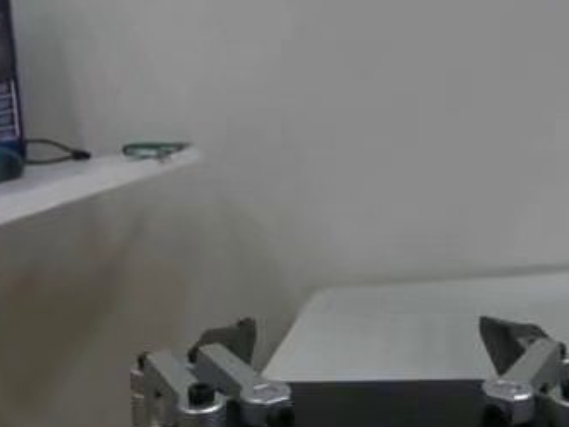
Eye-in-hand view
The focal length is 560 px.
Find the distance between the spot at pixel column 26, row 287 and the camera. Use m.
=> 0.924m
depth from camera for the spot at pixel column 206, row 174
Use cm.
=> 78.8cm
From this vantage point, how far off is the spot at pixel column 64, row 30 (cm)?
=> 81.0cm
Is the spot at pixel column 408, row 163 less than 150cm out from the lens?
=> yes
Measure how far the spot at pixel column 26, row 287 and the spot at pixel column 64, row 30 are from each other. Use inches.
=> 15.7in
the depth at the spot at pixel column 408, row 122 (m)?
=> 0.687m
